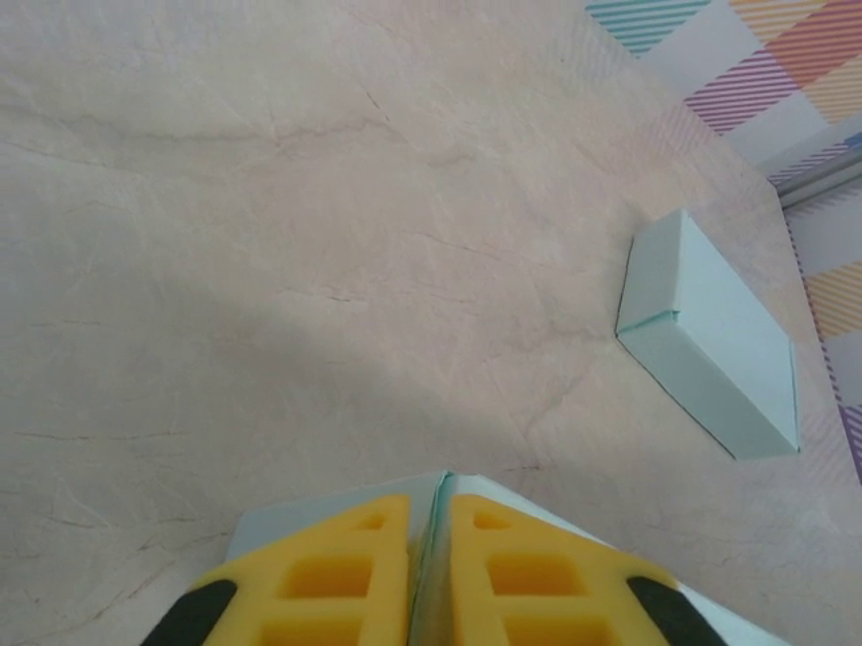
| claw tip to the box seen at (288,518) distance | 7.2 cm |
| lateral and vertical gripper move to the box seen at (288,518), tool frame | left: 3.9 cm, then down: 4.3 cm |
